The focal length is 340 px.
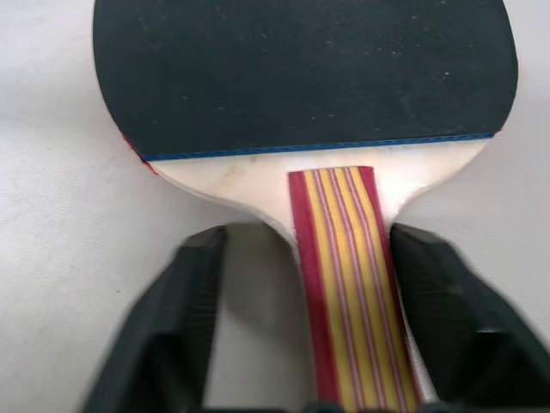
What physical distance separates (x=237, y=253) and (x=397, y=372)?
0.053 m

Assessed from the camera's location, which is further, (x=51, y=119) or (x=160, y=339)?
(x=51, y=119)

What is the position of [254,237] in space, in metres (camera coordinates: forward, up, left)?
(0.105, -0.010, 0.005)

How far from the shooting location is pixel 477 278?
71 mm

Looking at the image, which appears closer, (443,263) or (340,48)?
(443,263)

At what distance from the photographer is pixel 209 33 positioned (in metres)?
0.102

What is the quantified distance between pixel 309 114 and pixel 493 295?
67 millimetres

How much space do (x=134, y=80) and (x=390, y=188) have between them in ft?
0.271

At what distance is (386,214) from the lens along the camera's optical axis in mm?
99

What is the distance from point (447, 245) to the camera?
7.9 cm

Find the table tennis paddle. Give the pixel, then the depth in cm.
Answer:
(308, 95), 10.5 cm

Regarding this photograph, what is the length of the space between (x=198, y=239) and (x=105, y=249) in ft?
0.112

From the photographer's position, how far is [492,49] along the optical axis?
115mm

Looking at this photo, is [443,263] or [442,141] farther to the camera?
[442,141]

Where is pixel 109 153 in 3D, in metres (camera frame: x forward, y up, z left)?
(0.109, 0.017, 0.052)

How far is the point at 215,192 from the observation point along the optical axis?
0.098 meters

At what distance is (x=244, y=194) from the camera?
98 mm

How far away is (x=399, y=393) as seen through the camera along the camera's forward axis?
0.077 m
